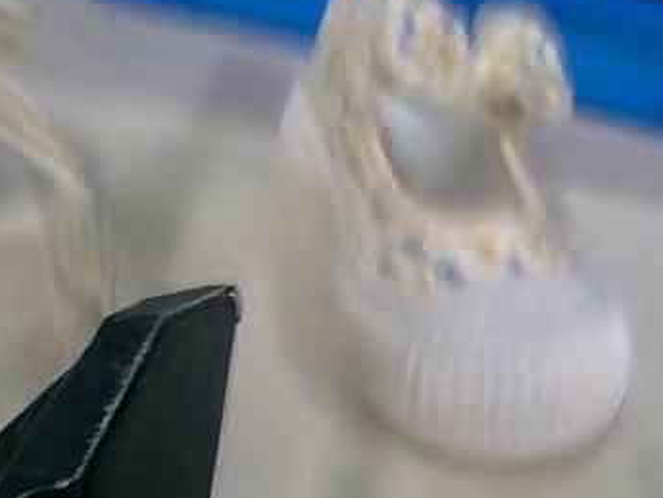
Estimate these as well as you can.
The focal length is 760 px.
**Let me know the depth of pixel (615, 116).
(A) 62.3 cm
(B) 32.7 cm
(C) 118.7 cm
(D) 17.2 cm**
(B)

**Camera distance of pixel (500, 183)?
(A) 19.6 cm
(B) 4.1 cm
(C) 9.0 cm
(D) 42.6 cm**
(A)

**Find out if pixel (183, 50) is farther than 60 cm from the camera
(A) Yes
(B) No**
(B)

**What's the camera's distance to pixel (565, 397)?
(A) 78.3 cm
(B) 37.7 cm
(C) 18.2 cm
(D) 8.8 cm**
(C)

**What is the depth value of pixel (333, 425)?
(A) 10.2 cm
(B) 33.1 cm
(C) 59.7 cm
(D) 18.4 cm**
(D)

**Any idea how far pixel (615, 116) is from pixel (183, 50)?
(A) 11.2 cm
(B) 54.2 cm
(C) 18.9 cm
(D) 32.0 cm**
(C)

